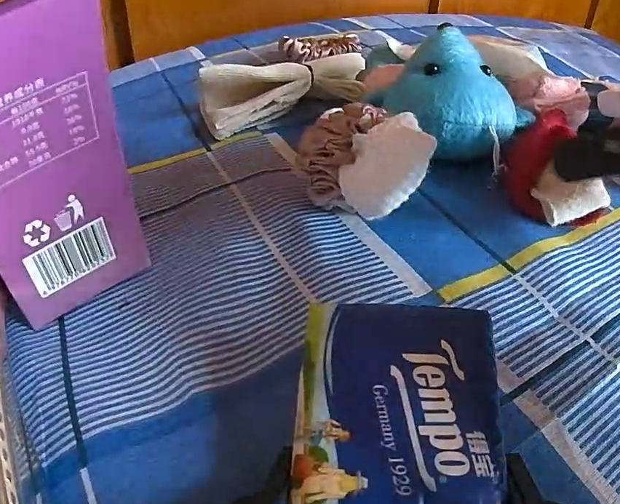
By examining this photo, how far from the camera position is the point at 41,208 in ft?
0.44

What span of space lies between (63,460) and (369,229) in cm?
14.7

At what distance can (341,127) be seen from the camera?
182mm

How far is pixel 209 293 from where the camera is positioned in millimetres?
165

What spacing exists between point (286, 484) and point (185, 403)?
5.2 cm

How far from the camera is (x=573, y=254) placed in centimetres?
17.6

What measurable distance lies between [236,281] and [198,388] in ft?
0.15

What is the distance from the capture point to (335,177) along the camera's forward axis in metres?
0.18

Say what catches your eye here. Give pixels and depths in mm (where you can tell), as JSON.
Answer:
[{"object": "blue plush toy", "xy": [450, 98], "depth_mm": 202}, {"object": "red sock", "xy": [529, 167], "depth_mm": 191}, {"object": "blue Tempo tissue pack", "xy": [399, 433], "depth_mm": 93}, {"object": "brown-and-white sock", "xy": [362, 163], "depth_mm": 169}, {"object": "cream bow", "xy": [271, 88], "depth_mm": 262}, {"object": "purple carton", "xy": [31, 127]}]

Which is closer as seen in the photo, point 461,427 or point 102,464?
point 461,427

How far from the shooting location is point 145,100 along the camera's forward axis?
0.31 m

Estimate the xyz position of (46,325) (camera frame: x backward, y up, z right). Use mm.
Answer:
(-157, -23, -108)

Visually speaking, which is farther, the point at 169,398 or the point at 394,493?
the point at 169,398

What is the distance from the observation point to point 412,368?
0.341ft

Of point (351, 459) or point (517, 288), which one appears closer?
point (351, 459)

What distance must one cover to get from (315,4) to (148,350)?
45.0 cm

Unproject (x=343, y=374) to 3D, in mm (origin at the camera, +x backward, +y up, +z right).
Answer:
(-106, -30, 8)

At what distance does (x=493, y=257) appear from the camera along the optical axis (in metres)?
0.17
